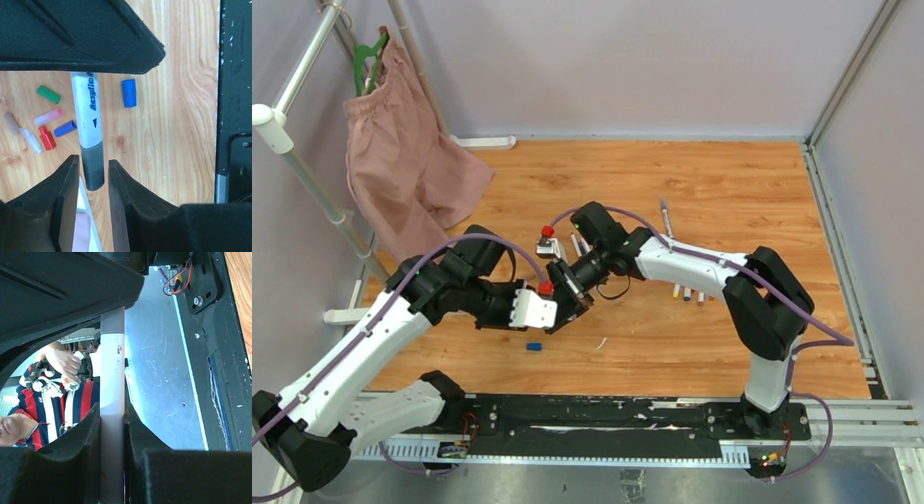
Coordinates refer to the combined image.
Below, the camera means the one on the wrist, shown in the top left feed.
Give the lateral move that would center the gripper on the pen at [87, 109]. [mm]

left: 2

How far is it, along the gripper's heading, from the fingertips to the red cap at [47, 138] in mm? Leave out the unit.

118

Robot, how far are your fingertips from the dark grey cap at [94, 173] in mm? Leave out the unit.

18

